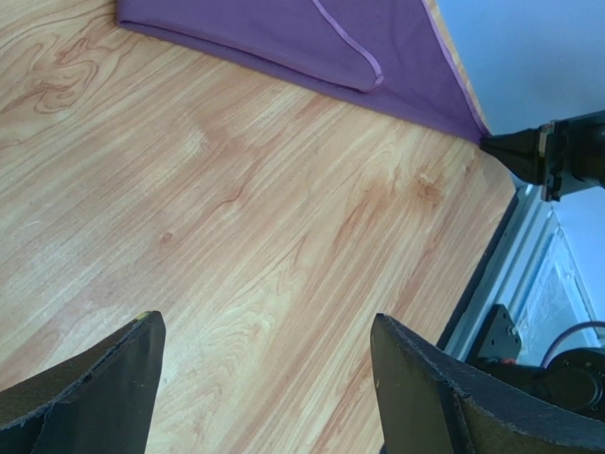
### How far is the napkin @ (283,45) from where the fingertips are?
279 mm

